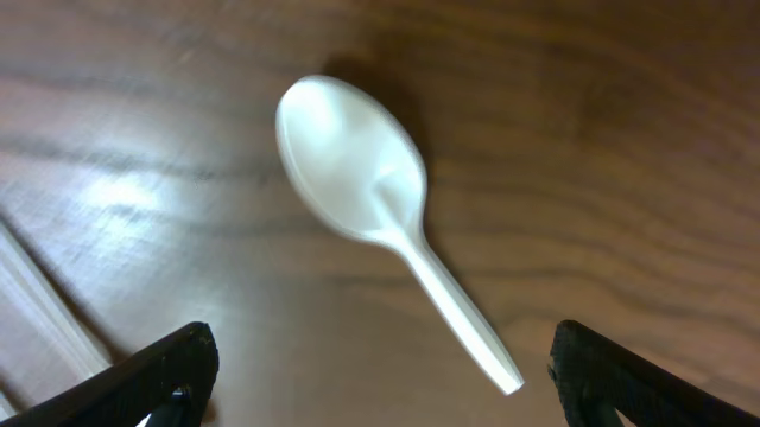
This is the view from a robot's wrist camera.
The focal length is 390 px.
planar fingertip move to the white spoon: 0.3in left, then 1.3in up
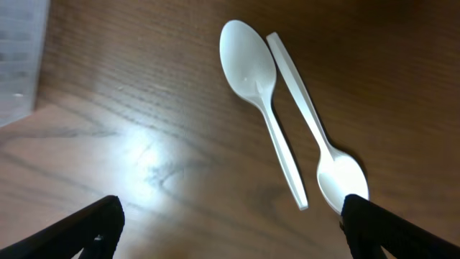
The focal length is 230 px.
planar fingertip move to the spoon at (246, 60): 0.5in right, then 1.8in up
